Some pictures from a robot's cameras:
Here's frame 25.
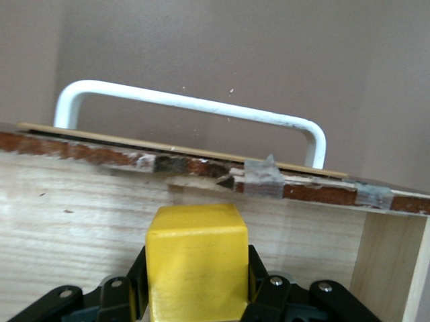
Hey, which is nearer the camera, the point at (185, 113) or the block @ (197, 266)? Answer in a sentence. Measured from the camera, the closer of the point at (185, 113) and the block @ (197, 266) is the block @ (197, 266).
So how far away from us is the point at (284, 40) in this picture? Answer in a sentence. The scene depth at the point at (284, 40) is 0.297 meters.
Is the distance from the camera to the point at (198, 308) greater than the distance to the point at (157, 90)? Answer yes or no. No
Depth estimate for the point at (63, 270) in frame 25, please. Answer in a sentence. The point at (63, 270) in frame 25 has a depth from the camera of 0.188 meters.
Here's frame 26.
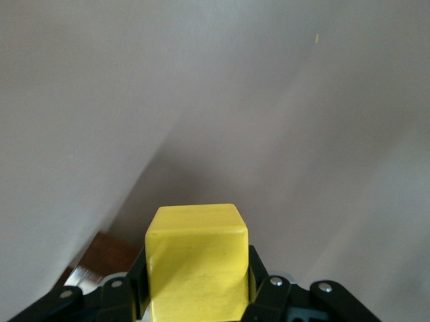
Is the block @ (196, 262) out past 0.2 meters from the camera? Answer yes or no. No
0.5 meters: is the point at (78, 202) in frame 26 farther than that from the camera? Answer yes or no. No
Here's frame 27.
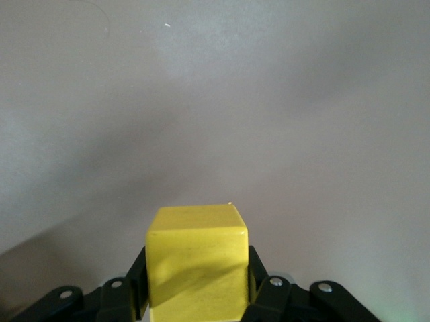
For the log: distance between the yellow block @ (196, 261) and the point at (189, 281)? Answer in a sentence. In the real scene, the yellow block @ (196, 261) and the point at (189, 281) are separated by 0.010 meters, point to point.
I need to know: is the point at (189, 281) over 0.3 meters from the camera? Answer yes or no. No
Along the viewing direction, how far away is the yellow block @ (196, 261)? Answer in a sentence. The yellow block @ (196, 261) appears at a camera distance of 0.121 meters.
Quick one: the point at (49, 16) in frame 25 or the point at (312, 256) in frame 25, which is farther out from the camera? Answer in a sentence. Of the point at (312, 256) in frame 25 and the point at (49, 16) in frame 25, the camera is farther from the point at (49, 16) in frame 25.
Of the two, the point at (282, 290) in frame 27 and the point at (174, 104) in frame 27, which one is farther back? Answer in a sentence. Of the two, the point at (282, 290) in frame 27 and the point at (174, 104) in frame 27, the farther is the point at (174, 104) in frame 27.
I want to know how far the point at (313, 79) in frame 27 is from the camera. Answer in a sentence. The camera sees the point at (313, 79) in frame 27 at a depth of 0.381 meters.
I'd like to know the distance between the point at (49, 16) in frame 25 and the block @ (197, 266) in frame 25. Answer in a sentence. The Euclidean distance from the point at (49, 16) in frame 25 to the block @ (197, 266) in frame 25 measures 0.292 meters.
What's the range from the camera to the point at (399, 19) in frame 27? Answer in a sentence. Relative to the camera, the point at (399, 19) in frame 27 sits at a depth of 0.372 meters.
